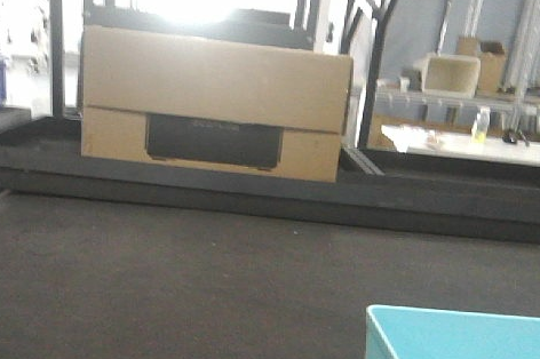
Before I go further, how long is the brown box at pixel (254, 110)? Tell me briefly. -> Approximately 45.9 cm.
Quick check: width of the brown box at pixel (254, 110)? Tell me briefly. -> Somewhere near 21.7 cm.
